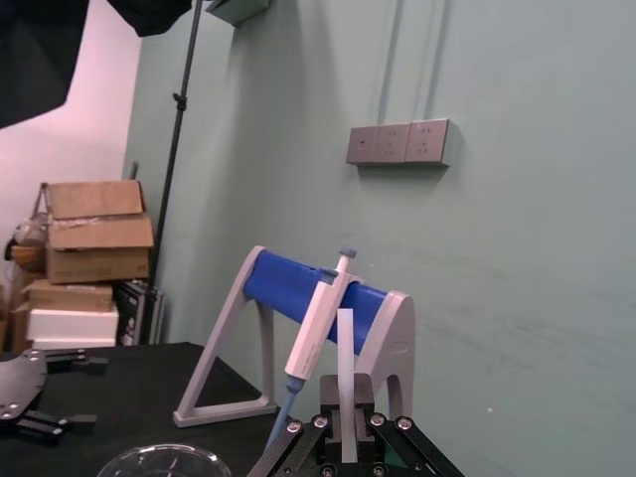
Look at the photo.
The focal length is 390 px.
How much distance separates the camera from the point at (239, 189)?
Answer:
I'd estimate 137.9 cm.
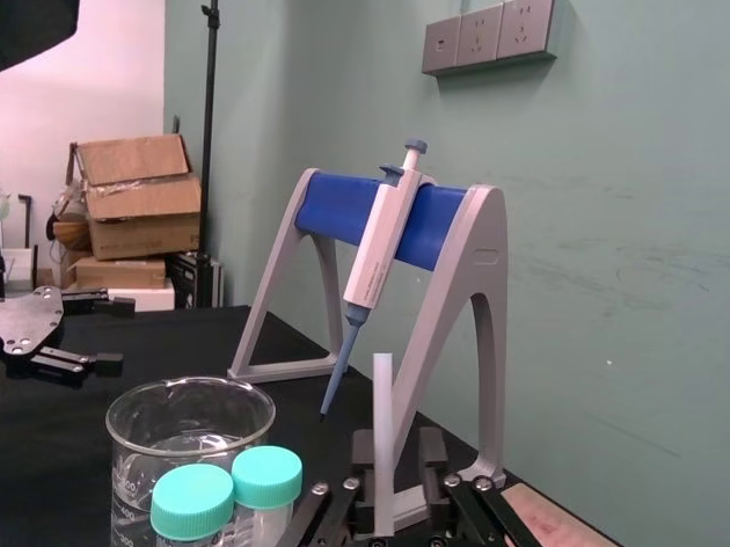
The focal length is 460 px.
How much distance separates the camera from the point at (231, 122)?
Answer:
I'd estimate 171.1 cm.
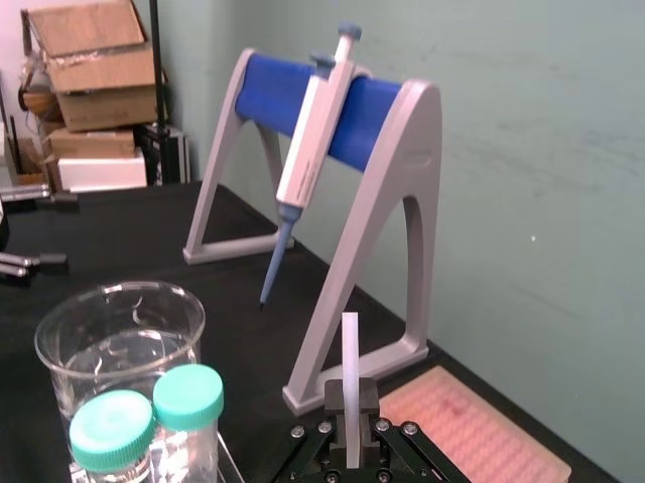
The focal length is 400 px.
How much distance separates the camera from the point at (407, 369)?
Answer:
I'd estimate 40.6 cm.
